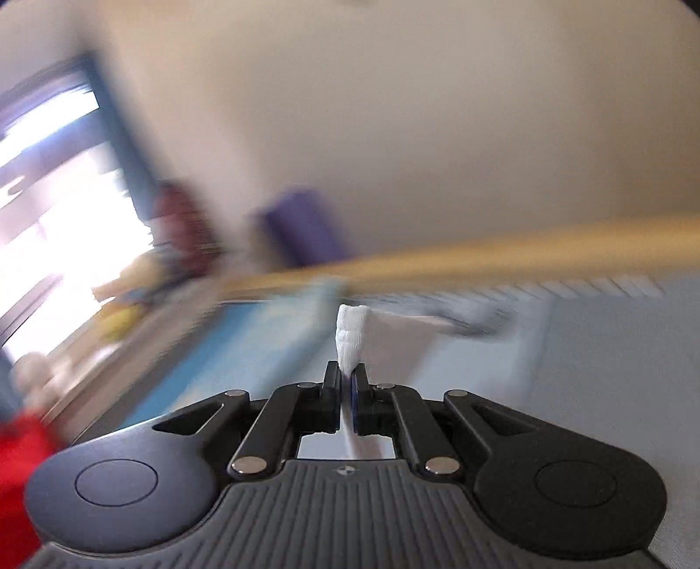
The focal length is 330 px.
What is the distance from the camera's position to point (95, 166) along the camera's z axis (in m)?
1.483

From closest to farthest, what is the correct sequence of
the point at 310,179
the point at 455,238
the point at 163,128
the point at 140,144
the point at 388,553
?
the point at 388,553 → the point at 455,238 → the point at 310,179 → the point at 163,128 → the point at 140,144

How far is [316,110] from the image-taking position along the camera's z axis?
0.875 meters

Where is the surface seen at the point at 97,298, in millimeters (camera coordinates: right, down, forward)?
(-1001, 16, 1035)

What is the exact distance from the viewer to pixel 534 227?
71.7 cm

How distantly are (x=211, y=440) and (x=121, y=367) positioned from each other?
3.740ft

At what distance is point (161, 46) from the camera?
964 mm

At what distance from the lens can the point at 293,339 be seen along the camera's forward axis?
0.612 metres

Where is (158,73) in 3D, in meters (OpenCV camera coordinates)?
(-0.869, -1.021, 1.063)

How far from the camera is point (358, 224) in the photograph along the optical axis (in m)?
1.033

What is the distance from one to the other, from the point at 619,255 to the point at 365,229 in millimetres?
799

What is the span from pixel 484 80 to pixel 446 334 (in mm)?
606

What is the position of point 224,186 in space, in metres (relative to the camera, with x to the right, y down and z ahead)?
(-0.485, -0.427, 1.186)

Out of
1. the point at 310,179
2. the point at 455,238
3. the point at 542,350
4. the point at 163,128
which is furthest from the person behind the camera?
the point at 163,128

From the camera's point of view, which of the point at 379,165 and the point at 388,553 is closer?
the point at 388,553

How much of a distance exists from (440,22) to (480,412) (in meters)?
0.848

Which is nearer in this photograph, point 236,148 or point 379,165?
point 379,165

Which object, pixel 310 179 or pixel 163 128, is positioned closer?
pixel 310 179

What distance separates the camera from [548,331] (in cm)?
32.4

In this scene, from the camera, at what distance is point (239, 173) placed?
120.4cm

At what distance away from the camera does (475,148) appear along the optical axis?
2.299ft

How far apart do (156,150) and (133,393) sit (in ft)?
3.662

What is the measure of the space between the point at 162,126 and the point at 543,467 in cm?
165.9
